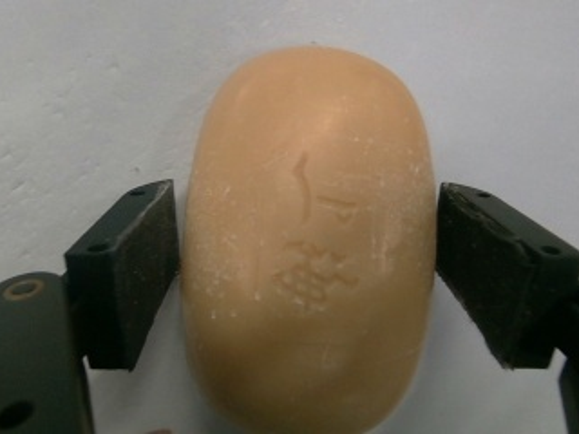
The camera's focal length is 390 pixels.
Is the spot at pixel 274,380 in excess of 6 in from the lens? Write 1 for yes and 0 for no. 0
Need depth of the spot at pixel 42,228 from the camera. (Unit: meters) 0.103 m
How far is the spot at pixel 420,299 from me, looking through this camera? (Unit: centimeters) 8.7 cm
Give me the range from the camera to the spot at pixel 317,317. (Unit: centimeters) 7.7 cm
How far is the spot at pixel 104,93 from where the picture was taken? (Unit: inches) 4.3 in
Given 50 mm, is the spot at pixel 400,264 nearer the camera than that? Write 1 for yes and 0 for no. 0
